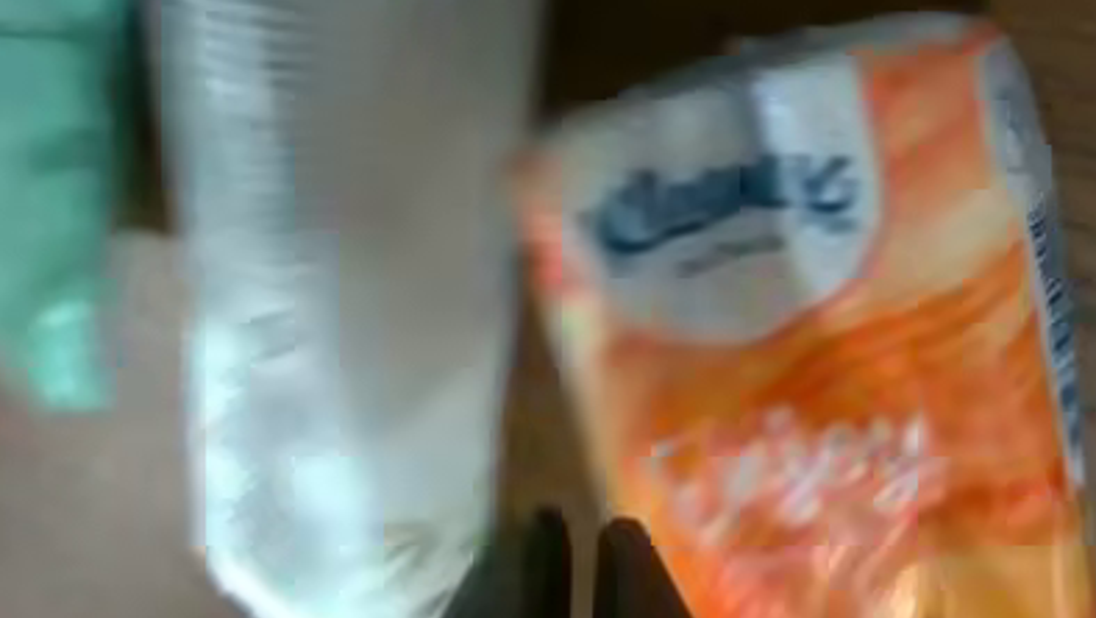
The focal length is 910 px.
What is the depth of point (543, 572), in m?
0.082
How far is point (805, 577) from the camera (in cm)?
10.3
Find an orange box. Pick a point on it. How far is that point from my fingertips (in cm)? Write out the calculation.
Where the fingertips would meet: pixel (552, 573), depth: about 9.5 cm
Orange box: pixel (788, 212), depth: about 9.4 cm
Forward = object depth - fingertip depth = 9.4 - 9.5 = -0.1 cm
Right of the fingertips: about 2.5 cm
Down from the fingertips: about -3.8 cm
Distance = sqrt(forward^2 + right^2 + down^2) = sqrt((-0.1)^2 + 2.5^2 + (-3.8)^2) = 4.5 cm
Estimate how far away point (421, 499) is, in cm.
12.8
